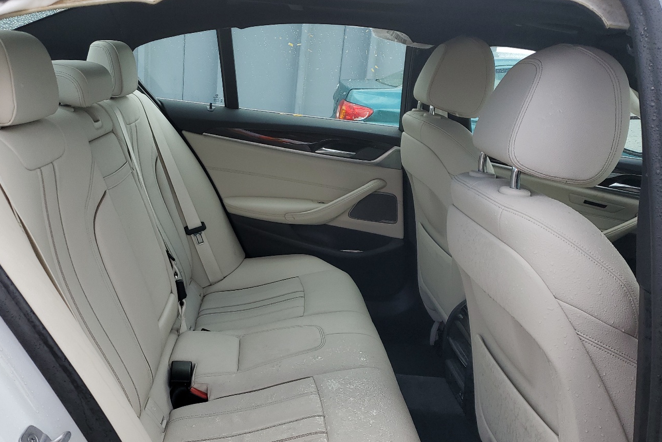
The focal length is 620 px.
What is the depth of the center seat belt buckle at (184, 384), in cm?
146.8
